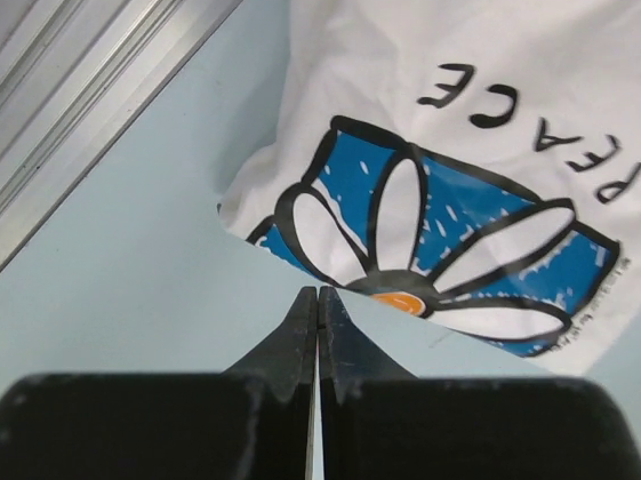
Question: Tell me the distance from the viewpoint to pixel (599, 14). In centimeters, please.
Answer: about 18.1cm

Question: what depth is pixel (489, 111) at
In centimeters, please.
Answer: about 21.0cm

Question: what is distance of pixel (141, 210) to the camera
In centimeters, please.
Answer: about 25.7cm

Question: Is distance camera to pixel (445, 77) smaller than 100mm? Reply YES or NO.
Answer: NO

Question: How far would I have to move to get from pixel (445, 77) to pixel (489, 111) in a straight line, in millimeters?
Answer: about 27mm

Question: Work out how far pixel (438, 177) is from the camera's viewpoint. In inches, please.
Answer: about 9.3in

